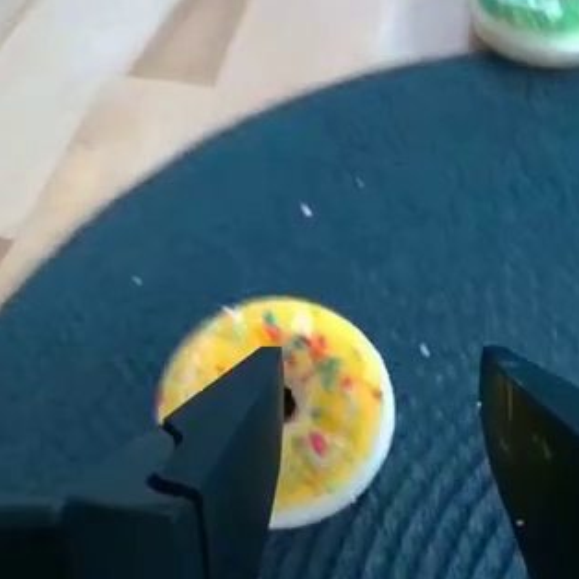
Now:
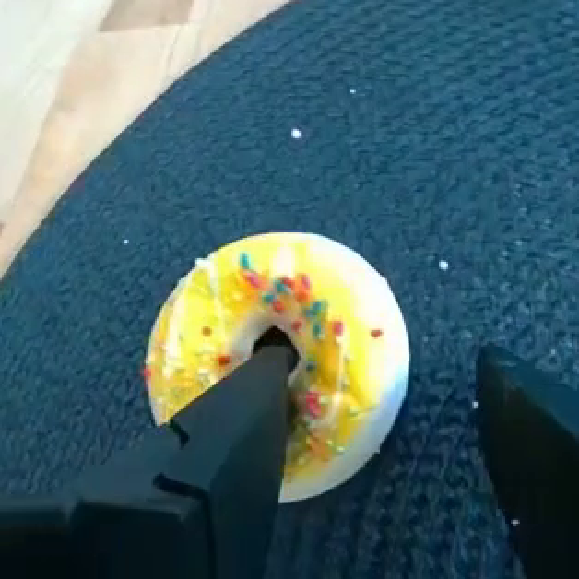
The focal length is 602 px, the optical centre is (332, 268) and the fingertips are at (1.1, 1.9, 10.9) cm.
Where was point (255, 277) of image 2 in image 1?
[276, 331]
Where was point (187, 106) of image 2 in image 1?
[207, 165]
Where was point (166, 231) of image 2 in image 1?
[177, 278]
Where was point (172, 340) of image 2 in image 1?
[191, 370]
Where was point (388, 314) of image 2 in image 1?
[383, 382]
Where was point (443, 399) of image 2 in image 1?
[414, 466]
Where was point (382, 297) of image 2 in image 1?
[379, 368]
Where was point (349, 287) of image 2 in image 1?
[359, 352]
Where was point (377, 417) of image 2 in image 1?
[364, 468]
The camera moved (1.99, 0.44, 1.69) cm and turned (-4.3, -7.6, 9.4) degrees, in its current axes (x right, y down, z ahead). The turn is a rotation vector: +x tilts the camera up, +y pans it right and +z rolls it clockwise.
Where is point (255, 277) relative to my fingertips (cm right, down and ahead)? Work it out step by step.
Same point in image 1: (276, 331)
Lens distortion: small
Corrected for the turn = (276, 331) rotated by (4.3, 7.6, -9.4) degrees = (363, 287)
Disparity in x = 363 - 255 = 108 px
Pixels from centre = 363 - 332 = 31 px
Depth = (focal length * move right - pixels from centre * move ahead) / disparity = (602 * 1.99 - 31 * 1.69) / 108 = (1197.98 - 52.39) / 108 = 1145.59 / 108 = 10.6 cm
Right of the camera = (x - centre x) * depth / focal length = (255 - 332) * 10.6 / 602 = -1.4 cm
Down from the camera = (y - centre y) * depth / focal length = (277 - 268) * 10.6 / 602 = 0.2 cm
Offset = (right, down, depth) - fingertips = (-1.4, 0.2, 10.6) - (1.1, 1.9, 10.9) = (-2.5, -1.7, -0.3) cm
Between the fingers? maybe
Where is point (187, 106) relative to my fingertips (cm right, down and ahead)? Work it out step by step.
Same point in image 1: (207, 165)
Lens distortion: small
Corrected for the turn = (207, 165) rotated by (4.3, 7.6, -9.4) degrees = (268, 136)
Disparity in x = 268 - 187 = 81 px
Pixels from centre = 268 - 332 = -64 px
Depth = (focal length * move right - pixels from centre * move ahead) / disparity = (602 * 1.99 - (-64) * 1.69) / 81 = (1197.98 - (-108.16)) / 81 = 1306.14 / 81 = 16.1 cm
Right of the camera = (x - centre x) * depth / focal length = (187 - 332) * 16.1 / 602 = -3.9 cm
Down from the camera = (y - centre y) * depth / focal length = (106 - 268) * 16.1 / 602 = -4.3 cm
Offset = (right, down, depth) - fingertips = (-3.9, -4.3, 16.1) - (1.1, 1.9, 10.9) = (-5.0, -6.2, 5.2) cm
Between the fingers? no
